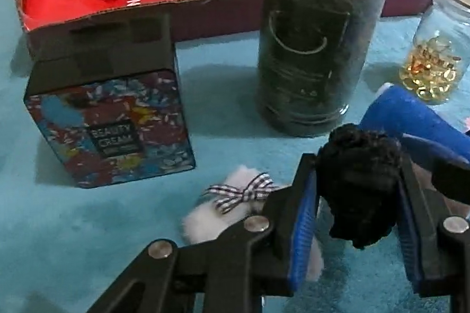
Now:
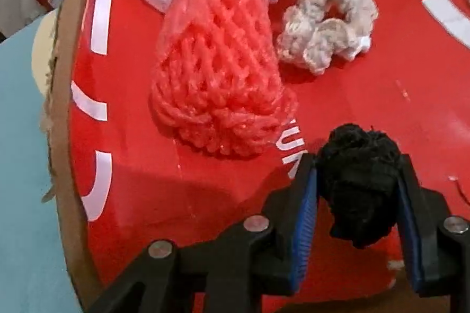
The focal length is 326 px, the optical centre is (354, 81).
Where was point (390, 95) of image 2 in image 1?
out of view
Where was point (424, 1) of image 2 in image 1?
out of view
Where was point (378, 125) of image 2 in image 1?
out of view
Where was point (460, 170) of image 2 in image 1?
hidden
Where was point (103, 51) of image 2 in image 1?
out of view
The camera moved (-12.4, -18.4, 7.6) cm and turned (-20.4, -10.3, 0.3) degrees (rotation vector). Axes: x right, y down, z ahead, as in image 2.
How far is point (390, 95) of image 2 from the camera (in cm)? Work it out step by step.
Match in image 1: out of view, so can't triangulate
Estimated depth ≈ 16.2 cm
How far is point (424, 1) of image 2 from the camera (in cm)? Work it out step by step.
Match in image 1: out of view, so can't triangulate
Estimated depth ≈ 19.3 cm
